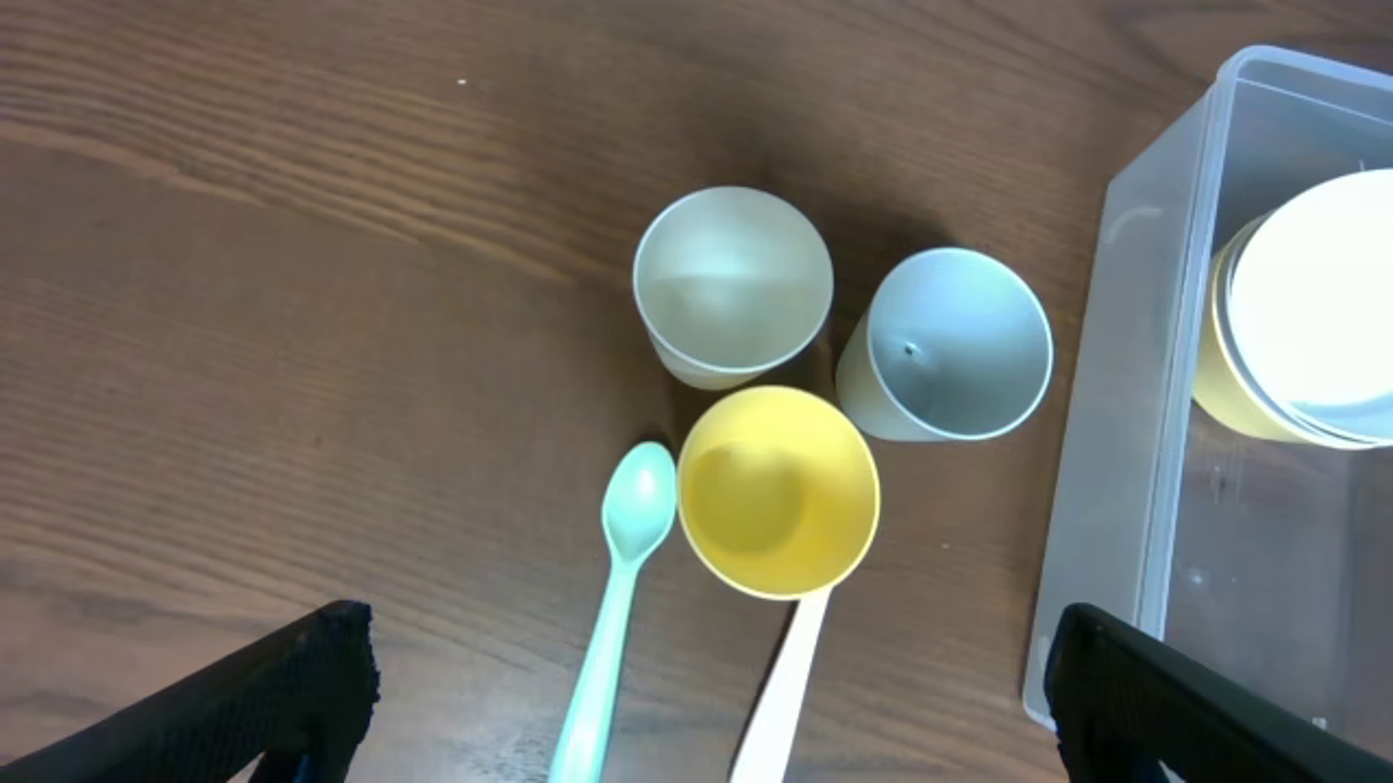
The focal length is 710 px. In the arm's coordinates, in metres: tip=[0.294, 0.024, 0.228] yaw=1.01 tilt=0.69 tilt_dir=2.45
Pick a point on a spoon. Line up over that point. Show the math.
Spoon: pixel (640, 496)
Going straight down, the gripper lands at: (640, 582)
Error right in the picture ≈ -0.001 m
Error up in the picture ≈ 0.039 m
Picture right, in the arm's axes = (cos(yaw), sin(yaw)) = (cos(1.01), sin(1.01)) = (0.532, 0.847)
Picture up, in the arm's axes = (-sin(yaw), cos(yaw)) = (-0.847, 0.532)
Move = error right × picture right + error up × picture up = -0.001 × (0.532, 0.847) + 0.039 × (-0.847, 0.532) = (-0.034, 0.020) m
Target = tip + move = (0.294, 0.024) + (-0.034, 0.020) = (0.260, 0.044) m
Distance to move = √((-0.034)² + 0.020²) = 0.039 m
Already lined up (within 0.02 m)? 0.039 ≥ 0.02, so no
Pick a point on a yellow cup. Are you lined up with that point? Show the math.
Yellow cup: pixel (775, 464)
Going straight down, the gripper lands at: (640, 582)
Error right in the picture ≈ 0.063 m
Error up in the picture ≈ 0.055 m
Picture right, in the arm's axes = (cos(yaw), sin(yaw)) = (cos(1.01), sin(1.01)) = (0.532, 0.847)
Picture up, in the arm's axes = (-sin(yaw), cos(yaw)) = (-0.847, 0.532)
Move = error right × picture right + error up × picture up = 0.063 × (0.532, 0.847) + 0.055 × (-0.847, 0.532) = (-0.013, 0.083) m
Target = tip + move = (0.294, 0.024) + (-0.013, 0.083) = (0.281, 0.107) m
Distance to move = √((-0.013)² + 0.083²) = 0.084 m
Lined up (within 0.02 m)? 0.084 ≥ 0.02, so no
